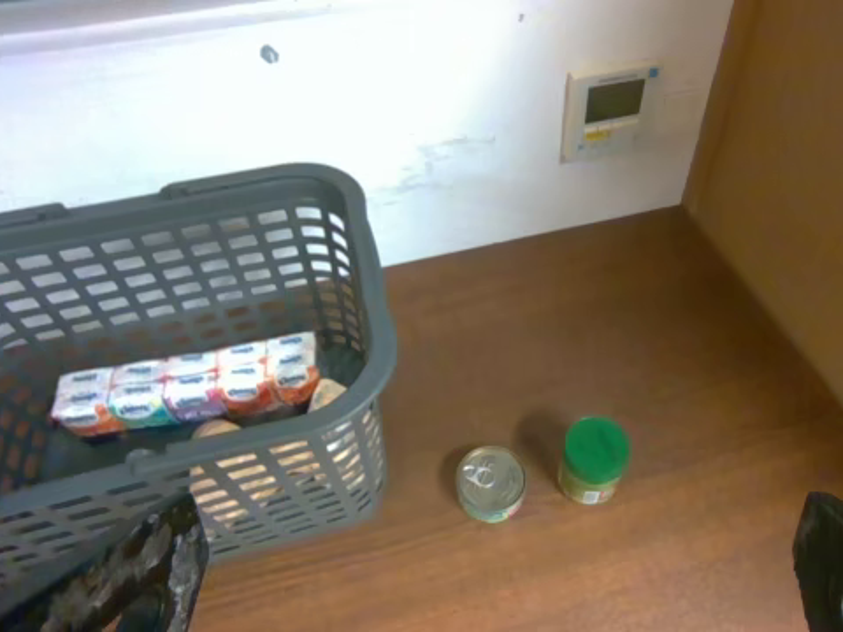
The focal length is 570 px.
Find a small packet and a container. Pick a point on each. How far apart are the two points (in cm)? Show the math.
Small packet: at (190, 395), depth ≈ 59.9 cm
Container: at (598, 445), depth ≈ 57.7 cm
Difference across the image ≈ 42.9 cm
Depth difference = 59.9 - 57.7 = 2.2 cm
Total distance = √(difference across the image² + depth difference²) = √(42.9² + 2.2²) = 43.0 cm
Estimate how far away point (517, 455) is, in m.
0.659
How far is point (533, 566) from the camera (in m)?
0.580
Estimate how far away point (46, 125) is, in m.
0.579
